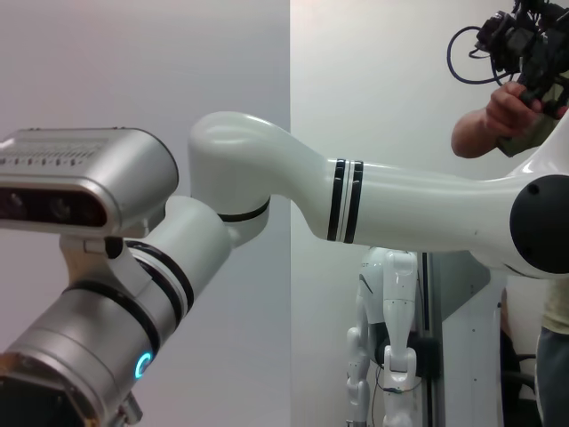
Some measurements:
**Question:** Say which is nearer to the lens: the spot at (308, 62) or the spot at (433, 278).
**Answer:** It looks like the spot at (433, 278) is nearer.

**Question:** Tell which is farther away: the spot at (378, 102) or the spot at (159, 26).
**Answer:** The spot at (378, 102).

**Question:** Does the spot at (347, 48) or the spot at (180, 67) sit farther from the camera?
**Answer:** Probably the spot at (347, 48).

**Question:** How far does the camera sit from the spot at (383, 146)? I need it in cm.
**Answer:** About 259 cm from the camera.

